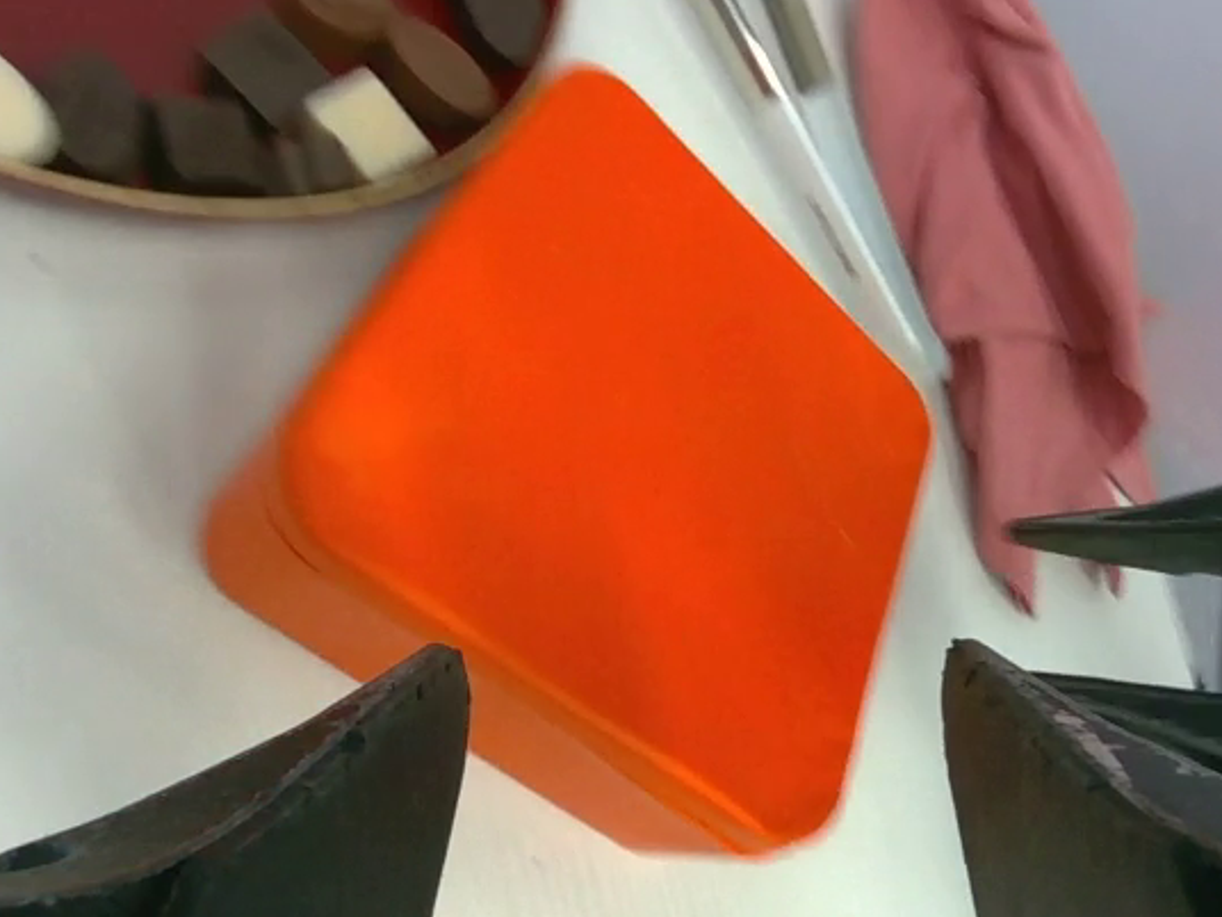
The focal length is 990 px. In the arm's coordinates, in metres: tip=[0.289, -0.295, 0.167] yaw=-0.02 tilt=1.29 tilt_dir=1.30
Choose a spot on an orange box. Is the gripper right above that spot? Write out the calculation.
Orange box: at (582, 480)
Where the gripper would land: (331, 751)
Offset right in the image ≈ 0.035 m
Offset up in the image ≈ 0.066 m
Image right, in the arm's axes = (cos(yaw), sin(yaw)) = (cos(-0.02), sin(-0.02)) = (1.000, -0.020)
Image up, in the arm's axes = (-sin(yaw), cos(yaw)) = (0.020, 1.000)
Move = offset right × image right + offset up × image up = 0.035 × (1.000, -0.020) + 0.066 × (0.020, 1.000) = (0.036, 0.065) m
Goal = tip + move = (0.289, -0.295) + (0.036, 0.065) = (0.325, -0.230) m
Distance to move = √(0.036² + 0.065²) = 0.074 m
Lined up (within 0.02 m)? 0.074 ≥ 0.02, so no
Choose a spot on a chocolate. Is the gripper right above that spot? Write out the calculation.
Chocolate: at (92, 96)
Where the gripper would land: (331, 751)
Offset right in the image ≈ -0.085 m
Offset up in the image ≈ 0.152 m
Image right, in the arm's axes = (cos(yaw), sin(yaw)) = (cos(-0.02), sin(-0.02)) = (1.000, -0.020)
Image up, in the arm's axes = (-sin(yaw), cos(yaw)) = (0.020, 1.000)
Move = offset right × image right + offset up × image up = -0.085 × (1.000, -0.020) + 0.152 × (0.020, 1.000) = (-0.082, 0.154) m
Goal = tip + move = (0.289, -0.295) + (-0.082, 0.154) = (0.207, -0.141) m
Distance to move = √((-0.082)² + 0.154²) = 0.174 m
Lined up (within 0.02 m)? 0.174 ≥ 0.02, so no
